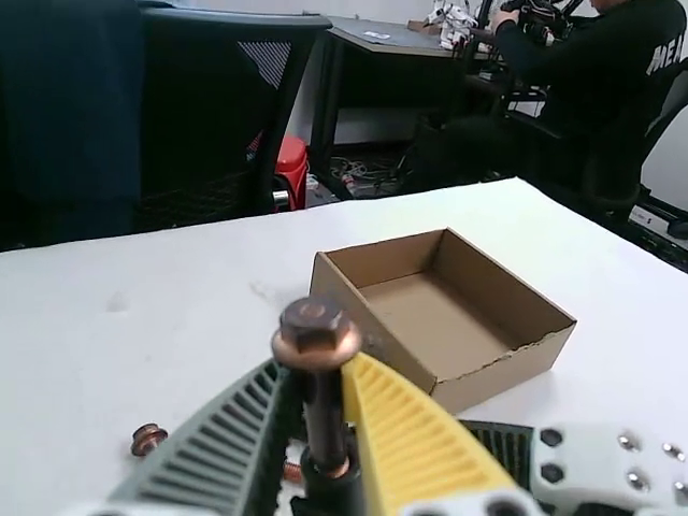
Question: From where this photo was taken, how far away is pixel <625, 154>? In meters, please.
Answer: 1.715 m.

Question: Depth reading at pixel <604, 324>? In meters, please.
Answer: 0.463 m.

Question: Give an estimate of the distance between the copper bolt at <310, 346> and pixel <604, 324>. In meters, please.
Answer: 0.437 m.

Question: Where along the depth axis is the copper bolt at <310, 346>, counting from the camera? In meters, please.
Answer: 0.111 m.

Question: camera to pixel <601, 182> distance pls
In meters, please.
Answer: 1.785 m.

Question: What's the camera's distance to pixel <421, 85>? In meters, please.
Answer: 2.791 m.

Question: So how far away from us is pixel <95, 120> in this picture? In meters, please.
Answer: 0.457 m.

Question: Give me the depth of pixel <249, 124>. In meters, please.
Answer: 0.715 m.

